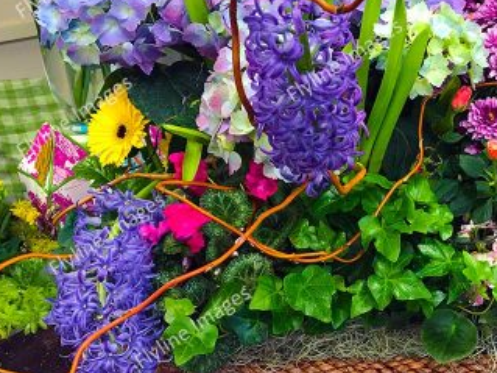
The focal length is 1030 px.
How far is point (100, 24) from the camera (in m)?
0.982
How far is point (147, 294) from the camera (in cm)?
94.8
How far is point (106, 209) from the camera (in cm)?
101.1
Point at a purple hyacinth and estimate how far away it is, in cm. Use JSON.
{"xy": [304, 88], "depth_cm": 84.6}
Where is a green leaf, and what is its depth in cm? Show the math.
Location: (387, 77)
Edges: (371, 170), (404, 0)
Size in the image = sqrt((404 - 371)^2 + (170 - 0)^2) = 173 px
Actual size: about 16.6 cm
Distance = focal length * actual size / size in the image = 1030 * 16.6 / 173 = 98.8 cm
